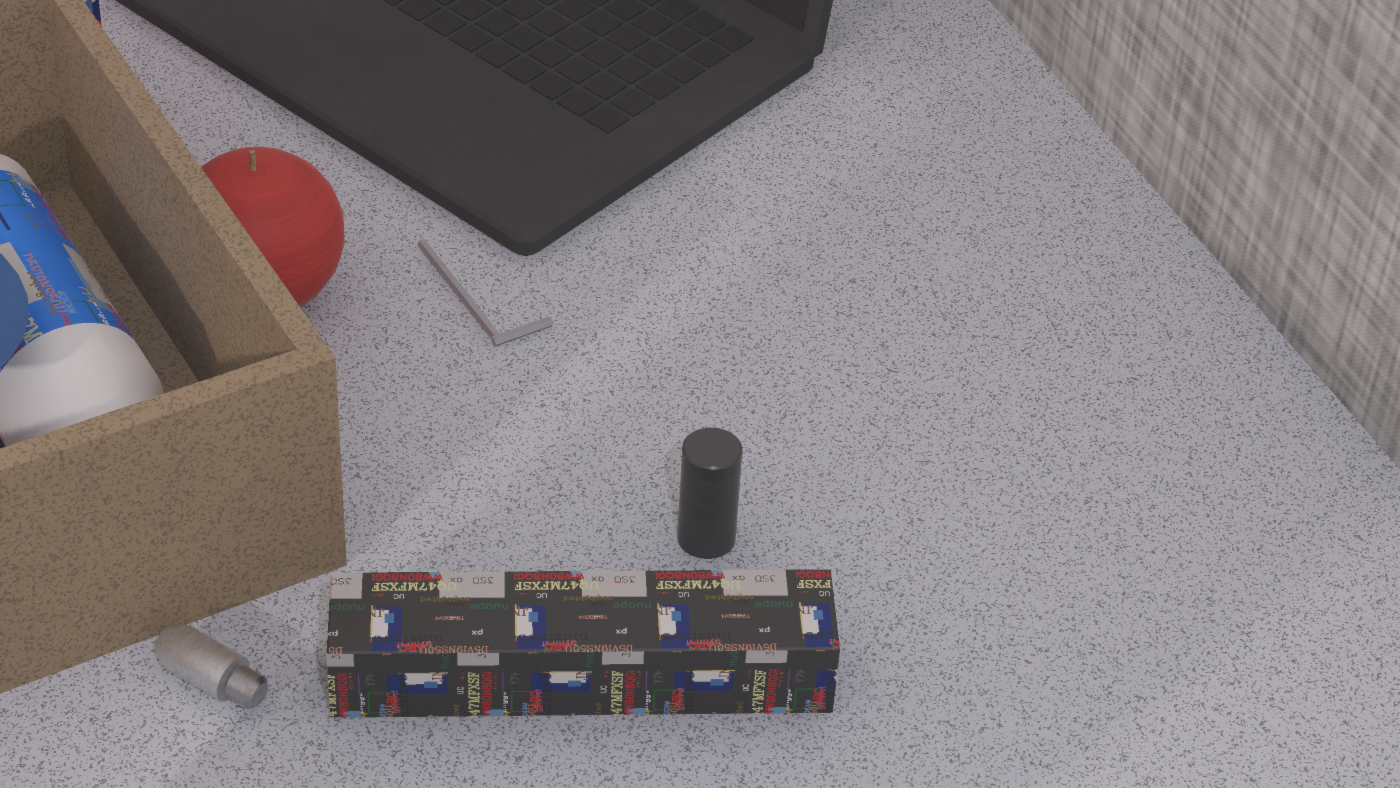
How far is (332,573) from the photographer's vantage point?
3.891 feet

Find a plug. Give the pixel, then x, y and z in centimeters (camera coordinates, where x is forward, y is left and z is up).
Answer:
[210, 665], at (117.5, 19.7, -10.9)

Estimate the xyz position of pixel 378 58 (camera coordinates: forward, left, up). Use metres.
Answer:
(1.486, 0.163, 0.171)

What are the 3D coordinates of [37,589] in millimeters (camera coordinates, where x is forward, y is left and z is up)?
(1157, 262, -77)

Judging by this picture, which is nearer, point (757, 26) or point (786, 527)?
point (786, 527)

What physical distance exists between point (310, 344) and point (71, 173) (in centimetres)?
29.3

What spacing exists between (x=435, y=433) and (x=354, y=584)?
0.139m

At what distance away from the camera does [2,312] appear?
1224 mm

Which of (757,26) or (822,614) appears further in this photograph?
(757,26)

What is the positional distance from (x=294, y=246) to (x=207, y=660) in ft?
0.727

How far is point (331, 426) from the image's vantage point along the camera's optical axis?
3.891ft

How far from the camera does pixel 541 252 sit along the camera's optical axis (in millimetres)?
1400

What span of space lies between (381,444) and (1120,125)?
0.423 meters

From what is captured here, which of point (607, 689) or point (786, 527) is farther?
point (786, 527)

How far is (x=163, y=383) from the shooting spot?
1.317 m

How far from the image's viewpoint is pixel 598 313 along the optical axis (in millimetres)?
1369

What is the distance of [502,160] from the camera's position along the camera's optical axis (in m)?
1.430

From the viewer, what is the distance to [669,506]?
4.195ft

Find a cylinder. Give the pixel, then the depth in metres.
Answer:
(709, 492), 1.228 metres
